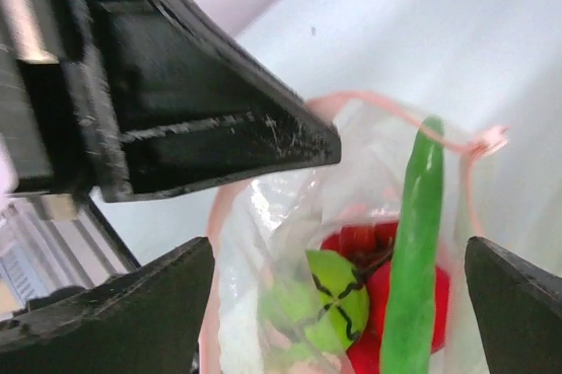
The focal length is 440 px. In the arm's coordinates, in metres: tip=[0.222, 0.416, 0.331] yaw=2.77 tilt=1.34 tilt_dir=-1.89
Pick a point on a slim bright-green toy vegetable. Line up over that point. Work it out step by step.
Slim bright-green toy vegetable: at (410, 313)
Going straight down, the gripper lands at: (387, 309)
Offset right in the image: about 0.012 m
Offset up in the image: about -0.004 m
Image right, in the arm's axes = (cos(yaw), sin(yaw)) = (cos(2.77), sin(2.77)) = (-0.932, 0.363)
Image up, in the arm's axes = (-sin(yaw), cos(yaw)) = (-0.363, -0.932)
Move = offset right * image right + offset up * image up = 0.012 * (-0.932, 0.363) + (-0.004) * (-0.363, -0.932) = (-0.010, 0.008) m
Goal = tip + move = (0.222, 0.416) + (-0.010, 0.008) = (0.212, 0.424) m
Length of the move = sqrt((-0.010)^2 + 0.008^2) = 0.013 m
Lined up before the move (within 0.02 m)? 0.013 < 0.02, so yes
